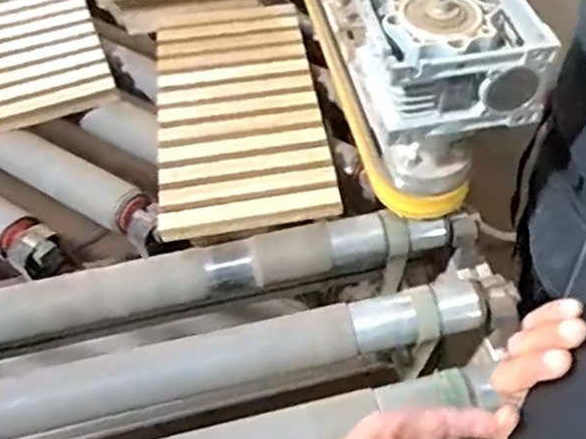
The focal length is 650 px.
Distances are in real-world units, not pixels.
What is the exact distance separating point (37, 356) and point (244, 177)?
0.26 metres

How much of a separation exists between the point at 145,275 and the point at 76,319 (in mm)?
74

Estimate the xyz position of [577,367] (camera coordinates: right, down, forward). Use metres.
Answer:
(0.173, 0.090, 0.382)

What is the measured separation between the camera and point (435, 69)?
50.0cm

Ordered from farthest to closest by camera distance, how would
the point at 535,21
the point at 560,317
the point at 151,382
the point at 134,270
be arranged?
the point at 134,270, the point at 151,382, the point at 535,21, the point at 560,317

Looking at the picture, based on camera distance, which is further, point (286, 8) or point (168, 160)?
point (286, 8)

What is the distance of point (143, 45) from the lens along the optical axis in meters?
0.91

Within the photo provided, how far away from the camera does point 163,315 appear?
2.239ft

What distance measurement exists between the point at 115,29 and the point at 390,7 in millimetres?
507

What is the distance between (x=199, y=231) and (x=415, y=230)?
22.0cm

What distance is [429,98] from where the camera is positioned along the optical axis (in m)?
0.53

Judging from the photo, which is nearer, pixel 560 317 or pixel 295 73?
pixel 560 317

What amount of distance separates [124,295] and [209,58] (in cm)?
33.5

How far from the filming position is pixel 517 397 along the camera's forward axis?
41.4 cm

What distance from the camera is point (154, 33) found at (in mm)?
892

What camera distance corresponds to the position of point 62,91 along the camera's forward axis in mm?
824

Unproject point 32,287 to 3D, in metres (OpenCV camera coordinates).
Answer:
(-0.247, 0.064, 0.675)

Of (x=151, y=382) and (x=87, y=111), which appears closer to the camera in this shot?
(x=151, y=382)

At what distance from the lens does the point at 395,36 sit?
1.694 ft

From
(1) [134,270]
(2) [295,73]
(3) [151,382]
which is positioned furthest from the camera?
(2) [295,73]

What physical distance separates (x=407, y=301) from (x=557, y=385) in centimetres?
23.5

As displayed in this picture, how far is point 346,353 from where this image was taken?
2.042 ft

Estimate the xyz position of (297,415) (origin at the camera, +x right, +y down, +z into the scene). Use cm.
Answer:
(0.7, 17.1, 58.4)
